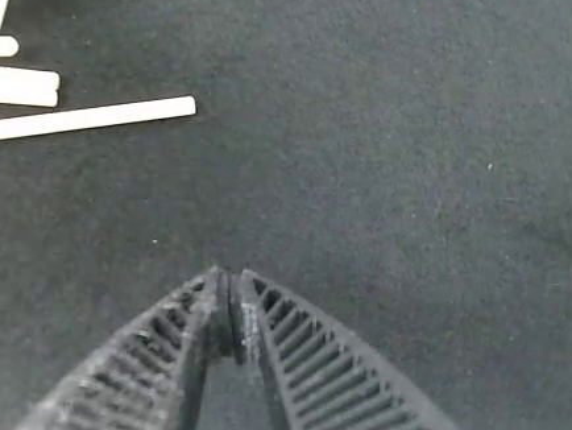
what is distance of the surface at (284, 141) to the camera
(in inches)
7.6 inches or so.
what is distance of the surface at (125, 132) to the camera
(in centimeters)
Roughly 18.4 centimeters.
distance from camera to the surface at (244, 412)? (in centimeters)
Its depth is about 16.3 centimeters.
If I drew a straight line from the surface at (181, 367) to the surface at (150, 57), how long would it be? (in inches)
About 4.9 inches.
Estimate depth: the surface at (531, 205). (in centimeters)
It's roughly 20.2 centimeters from the lens.
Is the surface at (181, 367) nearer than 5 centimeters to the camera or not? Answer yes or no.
No.
